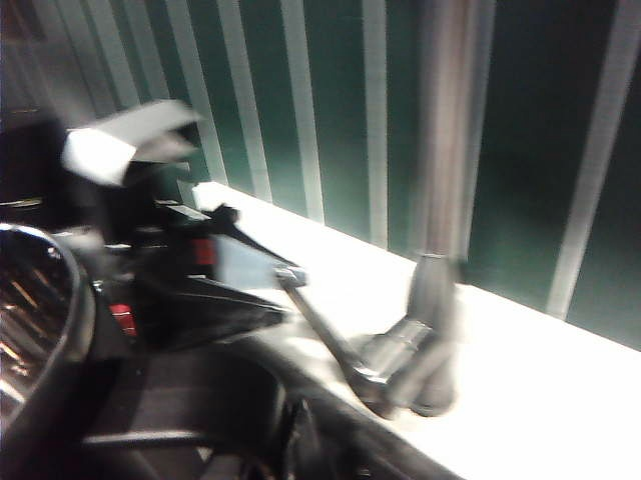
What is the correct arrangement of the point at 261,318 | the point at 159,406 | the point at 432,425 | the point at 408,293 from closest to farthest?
the point at 159,406 → the point at 261,318 → the point at 408,293 → the point at 432,425

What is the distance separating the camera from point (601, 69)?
0.246 meters

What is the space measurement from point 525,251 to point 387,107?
0.479 ft

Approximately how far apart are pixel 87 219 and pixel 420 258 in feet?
0.657

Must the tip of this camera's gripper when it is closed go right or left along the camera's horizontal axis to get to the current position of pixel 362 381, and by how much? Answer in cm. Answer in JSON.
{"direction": "right", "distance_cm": 3.0}

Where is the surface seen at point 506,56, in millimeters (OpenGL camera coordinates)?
(108, 109, -274)

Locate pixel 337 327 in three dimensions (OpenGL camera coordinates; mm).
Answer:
(10, -82, -421)

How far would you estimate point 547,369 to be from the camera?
35.3 cm

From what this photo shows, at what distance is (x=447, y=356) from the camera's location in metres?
0.311

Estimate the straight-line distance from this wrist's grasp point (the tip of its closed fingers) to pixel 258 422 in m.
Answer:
0.015

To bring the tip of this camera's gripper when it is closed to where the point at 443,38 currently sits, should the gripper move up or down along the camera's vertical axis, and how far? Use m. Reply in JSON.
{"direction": "up", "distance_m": 0.129}

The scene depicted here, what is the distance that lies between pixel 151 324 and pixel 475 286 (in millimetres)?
249

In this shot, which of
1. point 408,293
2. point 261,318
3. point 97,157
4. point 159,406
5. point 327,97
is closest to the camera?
point 159,406

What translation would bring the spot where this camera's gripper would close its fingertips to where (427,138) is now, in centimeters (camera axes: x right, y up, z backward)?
(6.1, 8.9, -14.0)

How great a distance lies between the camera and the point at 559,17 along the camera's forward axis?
246 millimetres

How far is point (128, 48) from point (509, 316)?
1.612 ft

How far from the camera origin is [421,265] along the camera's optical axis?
0.284 m

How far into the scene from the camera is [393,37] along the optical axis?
12.21 inches

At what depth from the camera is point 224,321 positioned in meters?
0.257

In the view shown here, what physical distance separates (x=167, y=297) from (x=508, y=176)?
0.231 m

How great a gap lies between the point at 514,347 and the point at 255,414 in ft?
1.079

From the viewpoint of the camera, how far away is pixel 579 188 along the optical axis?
0.284 m

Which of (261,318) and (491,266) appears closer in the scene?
(261,318)

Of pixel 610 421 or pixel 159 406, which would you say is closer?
pixel 159 406

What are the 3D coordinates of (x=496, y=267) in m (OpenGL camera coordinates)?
(0.132, -0.022, -0.353)

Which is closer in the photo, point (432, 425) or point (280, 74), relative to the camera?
point (432, 425)

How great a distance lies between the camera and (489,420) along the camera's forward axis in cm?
33.7
